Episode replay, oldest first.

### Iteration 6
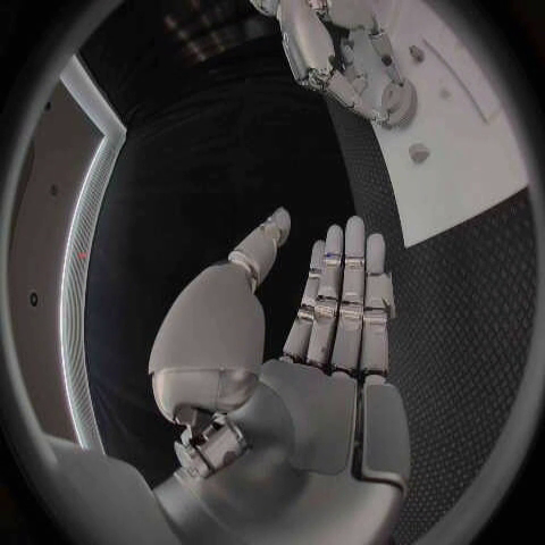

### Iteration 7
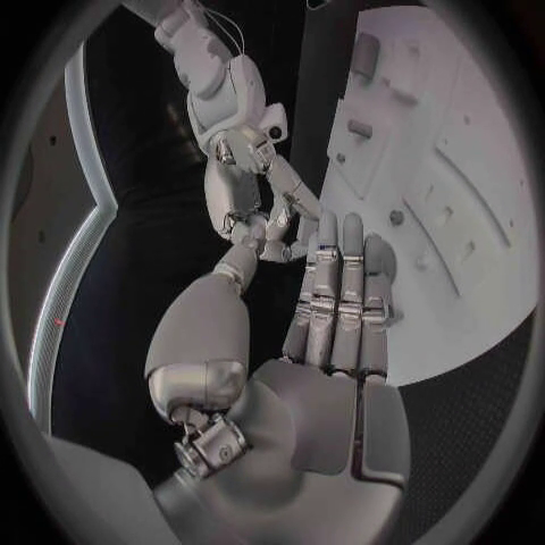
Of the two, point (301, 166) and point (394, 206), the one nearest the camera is point (394, 206).
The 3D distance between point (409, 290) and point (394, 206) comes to 89 mm.
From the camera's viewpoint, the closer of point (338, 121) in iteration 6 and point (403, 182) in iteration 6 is point (403, 182) in iteration 6.
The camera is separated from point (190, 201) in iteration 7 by 1014 mm.
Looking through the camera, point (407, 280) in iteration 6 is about 175 mm away.
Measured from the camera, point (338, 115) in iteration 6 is 318 mm away.
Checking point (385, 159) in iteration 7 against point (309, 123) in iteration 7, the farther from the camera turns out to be point (309, 123) in iteration 7.
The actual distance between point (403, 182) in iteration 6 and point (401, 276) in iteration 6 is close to 113 mm.
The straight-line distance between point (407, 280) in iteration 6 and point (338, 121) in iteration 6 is 381 mm.
